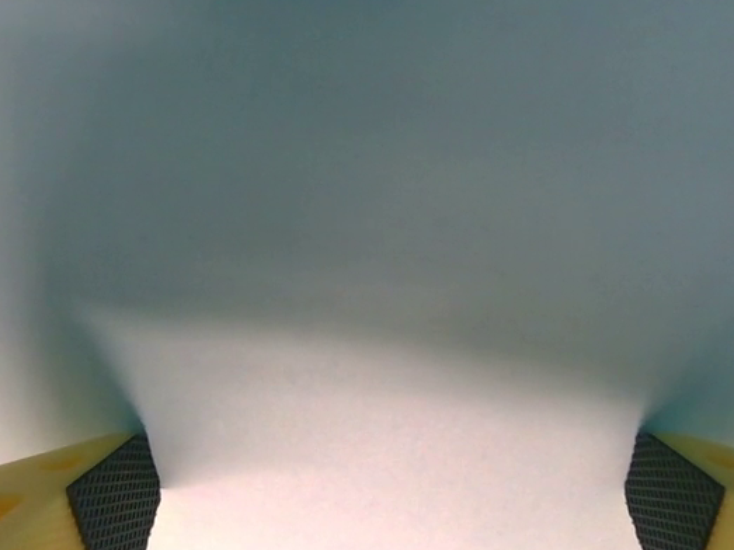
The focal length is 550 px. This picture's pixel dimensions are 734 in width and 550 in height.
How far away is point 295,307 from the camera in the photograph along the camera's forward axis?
8.0 cm

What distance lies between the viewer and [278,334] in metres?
0.082

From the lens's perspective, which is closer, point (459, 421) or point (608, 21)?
point (608, 21)

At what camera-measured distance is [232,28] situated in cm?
6.3

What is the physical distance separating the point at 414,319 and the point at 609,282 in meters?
0.028

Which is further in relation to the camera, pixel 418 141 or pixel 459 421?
pixel 459 421

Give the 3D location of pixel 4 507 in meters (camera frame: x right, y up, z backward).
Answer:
(-0.045, -0.029, -0.070)

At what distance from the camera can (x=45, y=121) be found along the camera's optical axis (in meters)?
0.069

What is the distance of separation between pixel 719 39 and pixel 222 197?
6.3 cm

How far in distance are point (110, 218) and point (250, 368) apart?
3.0cm

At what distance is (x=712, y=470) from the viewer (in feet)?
0.238

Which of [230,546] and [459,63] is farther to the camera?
[230,546]

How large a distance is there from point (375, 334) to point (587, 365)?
33 millimetres

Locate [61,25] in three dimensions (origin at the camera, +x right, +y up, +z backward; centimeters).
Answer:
(-3.6, 2.9, -6.3)

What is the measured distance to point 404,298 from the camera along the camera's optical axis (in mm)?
78

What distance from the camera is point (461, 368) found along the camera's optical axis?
84 millimetres

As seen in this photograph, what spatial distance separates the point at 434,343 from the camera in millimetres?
82

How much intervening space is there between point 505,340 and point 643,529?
40 mm

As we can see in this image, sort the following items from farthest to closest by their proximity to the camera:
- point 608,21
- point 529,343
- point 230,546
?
point 230,546
point 529,343
point 608,21

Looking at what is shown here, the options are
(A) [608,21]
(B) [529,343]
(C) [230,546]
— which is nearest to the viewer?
(A) [608,21]

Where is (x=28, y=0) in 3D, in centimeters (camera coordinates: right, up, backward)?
(-3.9, 3.1, -6.2)

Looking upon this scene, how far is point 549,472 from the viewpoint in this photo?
0.305ft
